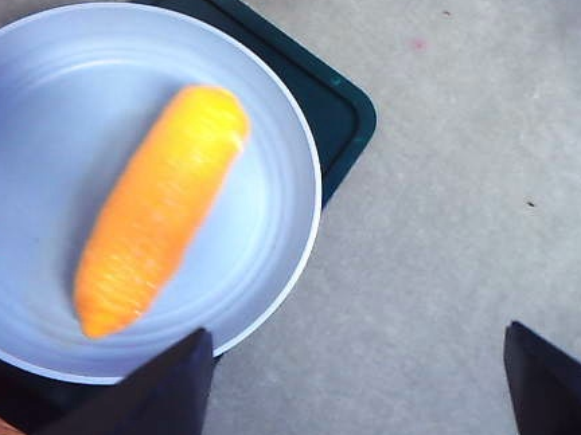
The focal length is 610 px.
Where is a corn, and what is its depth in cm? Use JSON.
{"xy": [164, 210], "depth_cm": 30.6}
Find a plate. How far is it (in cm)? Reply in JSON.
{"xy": [15, 114], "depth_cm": 33.0}
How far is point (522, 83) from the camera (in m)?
0.445
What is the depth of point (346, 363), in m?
0.349
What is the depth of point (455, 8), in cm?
44.8
